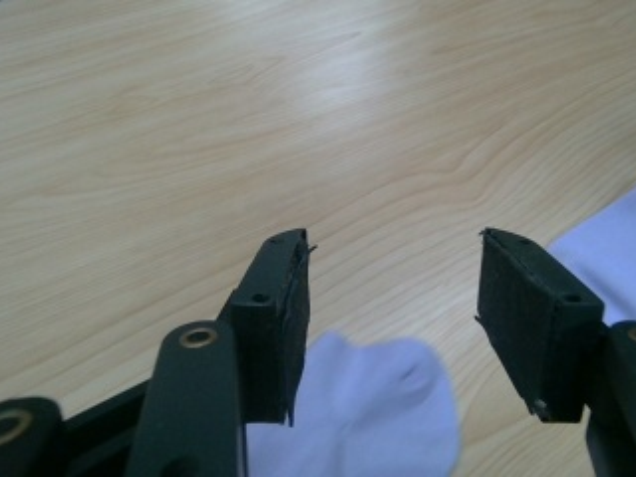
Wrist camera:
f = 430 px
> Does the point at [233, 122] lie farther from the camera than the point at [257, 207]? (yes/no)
Yes
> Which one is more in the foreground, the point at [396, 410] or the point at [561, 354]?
The point at [561, 354]
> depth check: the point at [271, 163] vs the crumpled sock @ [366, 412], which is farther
The point at [271, 163]
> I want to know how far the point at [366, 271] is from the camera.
Roughly 0.229 meters
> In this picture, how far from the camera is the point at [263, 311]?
Roughly 0.073 meters
